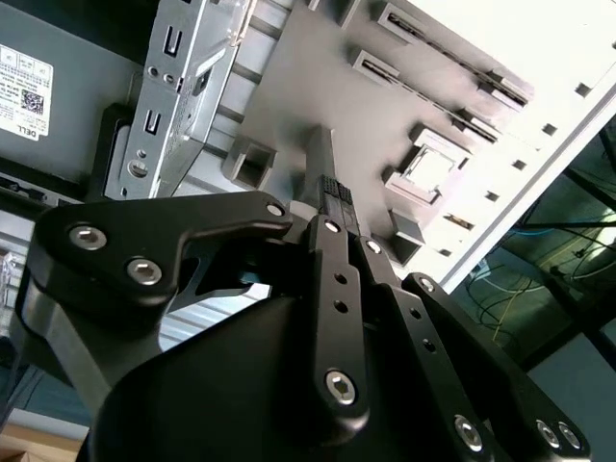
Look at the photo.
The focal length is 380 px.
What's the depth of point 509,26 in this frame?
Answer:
It's 31.0 centimeters away.
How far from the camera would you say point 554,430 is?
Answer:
8.1 centimeters from the camera.
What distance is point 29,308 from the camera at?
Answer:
7.5 centimeters, roughly.
